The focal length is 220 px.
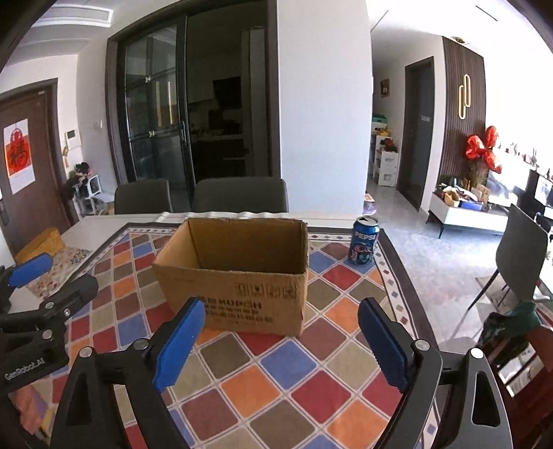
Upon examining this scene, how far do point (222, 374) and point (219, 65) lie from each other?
3846mm

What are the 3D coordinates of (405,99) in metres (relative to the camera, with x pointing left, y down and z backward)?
(-1.917, -1.926, -2.488)

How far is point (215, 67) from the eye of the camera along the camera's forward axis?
276.9cm

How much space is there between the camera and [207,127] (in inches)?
131.74

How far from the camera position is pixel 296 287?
0.270m

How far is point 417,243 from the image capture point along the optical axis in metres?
1.820

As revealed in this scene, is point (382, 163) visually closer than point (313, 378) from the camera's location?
No

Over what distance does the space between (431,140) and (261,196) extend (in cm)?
268.8

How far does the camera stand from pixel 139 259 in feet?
1.783

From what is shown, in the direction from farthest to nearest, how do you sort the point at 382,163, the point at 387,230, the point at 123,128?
the point at 382,163 → the point at 387,230 → the point at 123,128

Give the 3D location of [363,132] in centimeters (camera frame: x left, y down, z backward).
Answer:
(-56.2, -60.5, -125.6)

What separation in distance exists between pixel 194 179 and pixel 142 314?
1.469m

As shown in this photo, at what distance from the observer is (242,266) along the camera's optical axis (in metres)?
0.448

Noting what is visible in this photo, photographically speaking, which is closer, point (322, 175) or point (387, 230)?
point (322, 175)

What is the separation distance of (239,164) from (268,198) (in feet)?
9.161

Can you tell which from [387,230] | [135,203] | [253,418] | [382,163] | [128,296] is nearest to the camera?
[253,418]

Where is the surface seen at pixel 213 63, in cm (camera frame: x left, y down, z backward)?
(102.5, -262.0, -274.0)

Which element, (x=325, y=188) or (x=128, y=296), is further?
(x=325, y=188)

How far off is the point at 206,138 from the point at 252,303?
356.7 centimetres

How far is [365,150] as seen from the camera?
1.309 meters

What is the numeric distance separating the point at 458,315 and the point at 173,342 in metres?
1.720

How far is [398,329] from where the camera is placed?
0.249 feet

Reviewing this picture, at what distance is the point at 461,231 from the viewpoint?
1968mm
